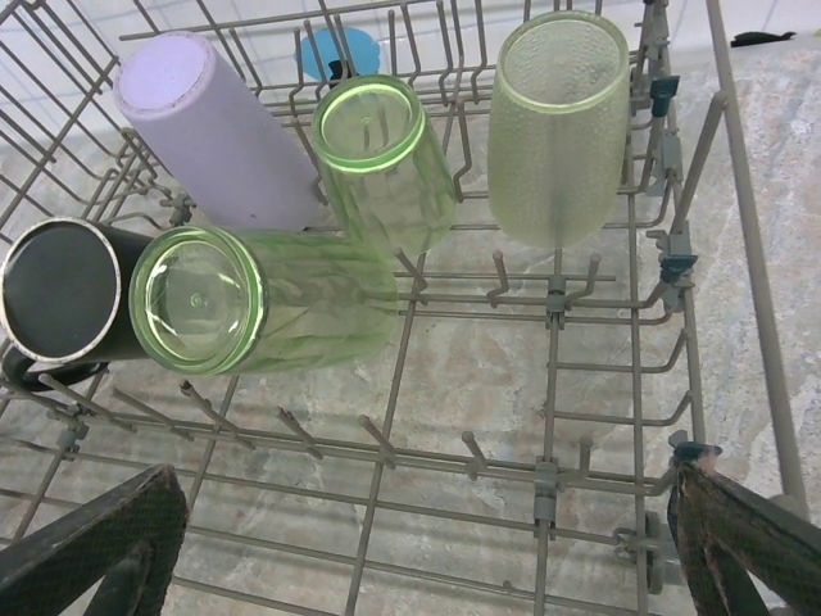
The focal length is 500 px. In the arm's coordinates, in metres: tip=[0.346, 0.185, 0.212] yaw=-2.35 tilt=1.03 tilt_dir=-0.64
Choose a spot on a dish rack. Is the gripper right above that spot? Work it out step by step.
Dish rack: at (552, 475)
Going straight down, the gripper lands at: (512, 575)
Offset right in the picture ≈ 0.026 m
Offset up in the picture ≈ 0.040 m
Picture right, in the arm's axes = (cos(yaw), sin(yaw)) = (cos(-2.35), sin(-2.35)) = (-0.703, -0.711)
Picture up, in the arm's axes = (-sin(yaw), cos(yaw)) = (0.711, -0.703)
Move = offset right × picture right + offset up × picture up = 0.026 × (-0.703, -0.711) + 0.040 × (0.711, -0.703) = (0.010, -0.047) m
Target = tip + move = (0.346, 0.185) + (0.010, -0.047) = (0.356, 0.138) m
Length of the move = √(0.010² + (-0.047)²) = 0.048 m
Lined up (within 0.02 m)? 0.048 ≥ 0.02, so no
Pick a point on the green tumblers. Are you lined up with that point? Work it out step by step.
Green tumblers: at (385, 162)
Going straight down, the gripper lands at: (512, 575)
Offset right in the picture ≈ -0.038 m
Offset up in the picture ≈ 0.185 m
Picture right, in the arm's axes = (cos(yaw), sin(yaw)) = (cos(-2.35), sin(-2.35)) = (-0.703, -0.711)
Picture up, in the arm's axes = (-sin(yaw), cos(yaw)) = (0.711, -0.703)
Move = offset right × picture right + offset up × picture up = -0.038 × (-0.703, -0.711) + 0.185 × (0.711, -0.703) = (0.158, -0.103) m
Target = tip + move = (0.346, 0.185) + (0.158, -0.103) = (0.504, 0.082) m
Length of the move = √(0.158² + (-0.103)²) = 0.189 m
Lined up (within 0.02 m)? 0.189 ≥ 0.02, so no
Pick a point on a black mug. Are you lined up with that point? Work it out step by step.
Black mug: at (64, 289)
Going straight down, the gripper lands at: (512, 575)
Offset right in the picture ≈ -0.214 m
Offset up in the picture ≈ 0.130 m
Picture right, in the arm's axes = (cos(yaw), sin(yaw)) = (cos(-2.35), sin(-2.35)) = (-0.703, -0.711)
Picture up, in the arm's axes = (-sin(yaw), cos(yaw)) = (0.711, -0.703)
Move = offset right × picture right + offset up × picture up = -0.214 × (-0.703, -0.711) + 0.130 × (0.711, -0.703) = (0.243, 0.061) m
Target = tip + move = (0.346, 0.185) + (0.243, 0.061) = (0.589, 0.246) m
Length of the move = √(0.243² + 0.061²) = 0.251 m
Lined up (within 0.02 m)? 0.251 ≥ 0.02, so no
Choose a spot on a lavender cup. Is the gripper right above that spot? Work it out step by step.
Lavender cup: at (212, 128)
Going straight down, the gripper lands at: (512, 575)
Offset right in the picture ≈ -0.130 m
Offset up in the picture ≈ 0.209 m
Picture right, in the arm's axes = (cos(yaw), sin(yaw)) = (cos(-2.35), sin(-2.35)) = (-0.703, -0.711)
Picture up, in the arm's axes = (-sin(yaw), cos(yaw)) = (0.711, -0.703)
Move = offset right × picture right + offset up × picture up = -0.130 × (-0.703, -0.711) + 0.209 × (0.711, -0.703) = (0.240, -0.054) m
Target = tip + move = (0.346, 0.185) + (0.240, -0.054) = (0.586, 0.131) m
Length of the move = √(0.240² + (-0.054)²) = 0.246 m
Lined up (within 0.02 m)? 0.246 ≥ 0.02, so no
